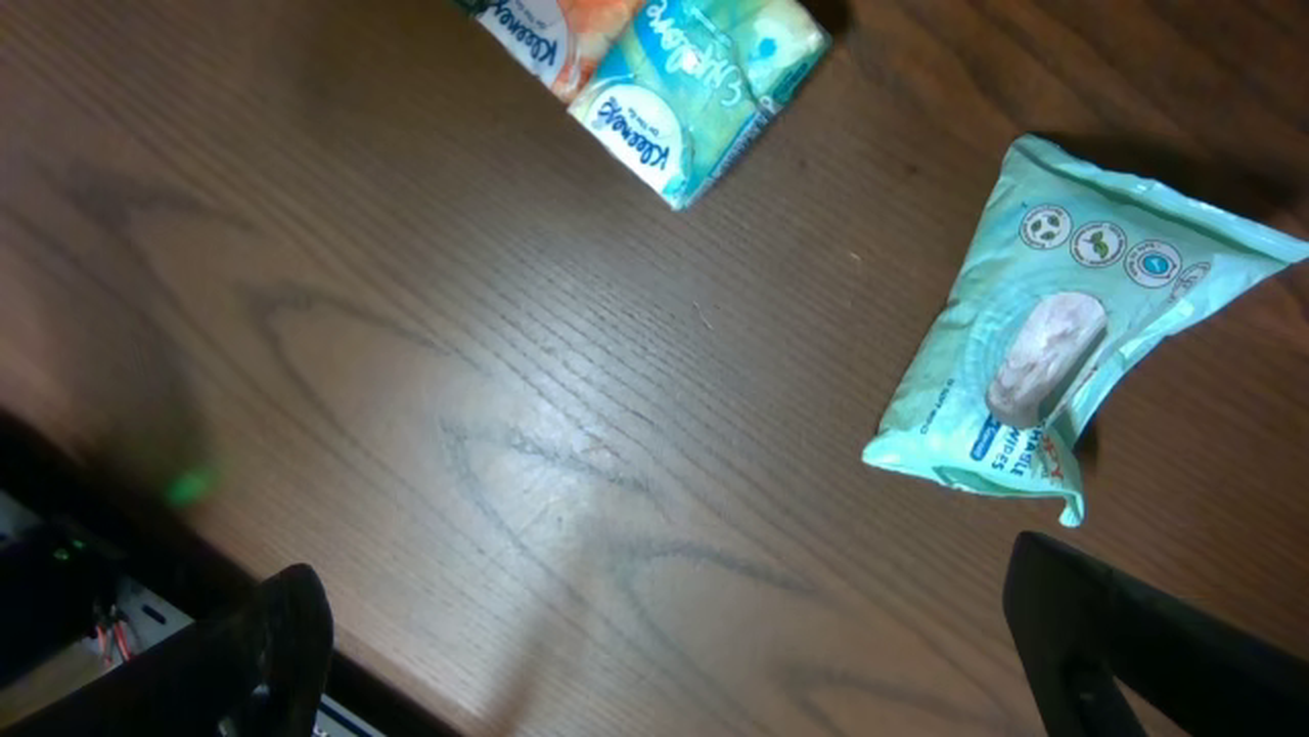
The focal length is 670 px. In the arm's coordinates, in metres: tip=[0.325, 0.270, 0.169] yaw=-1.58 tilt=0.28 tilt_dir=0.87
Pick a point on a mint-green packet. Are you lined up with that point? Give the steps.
Mint-green packet: pixel (1089, 232)
Spot straight below the gripper: (749, 347)
Error right in the picture ≈ 0.104 m
Error up in the picture ≈ 0.048 m
Picture right, in the arm's axes = (cos(yaw), sin(yaw)) = (cos(-1.58), sin(-1.58)) = (-0.009, -1.000)
Picture up, in the arm's axes = (-sin(yaw), cos(yaw)) = (1.000, -0.009)
Move = error right × picture right + error up × picture up = 0.104 × (-0.009, -1.000) + 0.048 × (1.000, -0.009) = (0.047, -0.104) m
New position = tip + move = (0.325, 0.270) + (0.047, -0.104) = (0.372, 0.166) m
Distance to move = √(0.047² + (-0.104)²) = 0.114 m
Lined up (within 0.02 m)? 0.114 ≥ 0.02, so no
